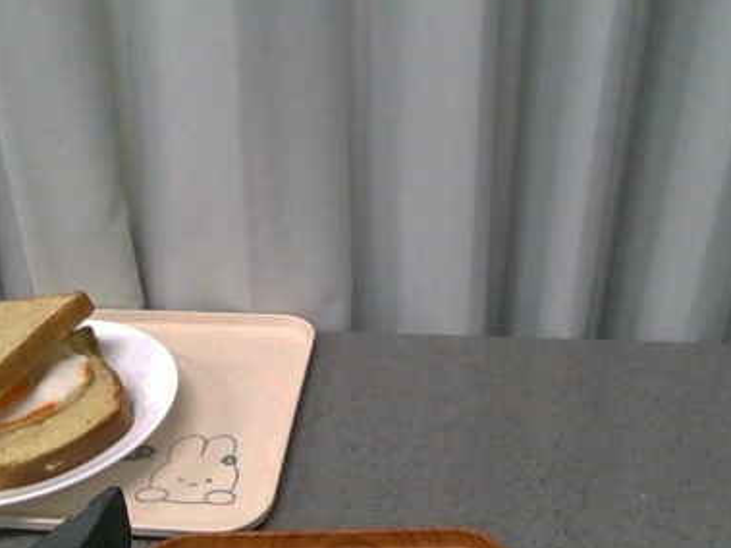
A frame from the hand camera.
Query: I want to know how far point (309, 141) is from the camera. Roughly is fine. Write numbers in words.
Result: twenty-five inches
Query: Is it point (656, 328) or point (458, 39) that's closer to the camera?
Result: point (458, 39)
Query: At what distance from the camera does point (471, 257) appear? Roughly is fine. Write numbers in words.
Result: twenty-six inches
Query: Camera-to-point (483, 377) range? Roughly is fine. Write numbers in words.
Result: twenty-five inches
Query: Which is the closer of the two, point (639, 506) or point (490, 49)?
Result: point (639, 506)
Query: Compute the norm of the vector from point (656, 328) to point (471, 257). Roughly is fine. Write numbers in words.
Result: seven inches
